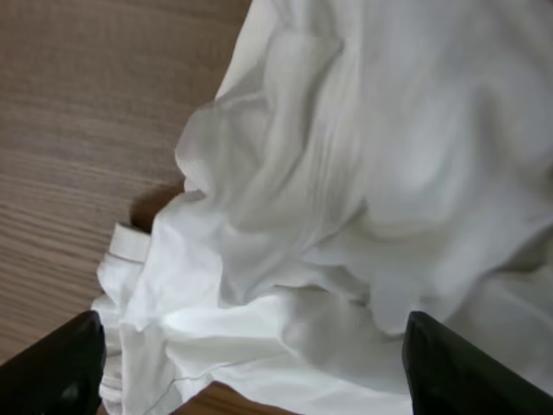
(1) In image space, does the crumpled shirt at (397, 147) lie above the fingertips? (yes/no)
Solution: Yes
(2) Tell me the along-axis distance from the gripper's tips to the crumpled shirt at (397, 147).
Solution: 59 mm
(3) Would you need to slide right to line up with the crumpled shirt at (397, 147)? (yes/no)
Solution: Yes
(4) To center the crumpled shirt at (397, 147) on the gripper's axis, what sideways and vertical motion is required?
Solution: Right 48 mm, then up 23 mm
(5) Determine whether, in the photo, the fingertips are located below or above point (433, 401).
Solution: Above
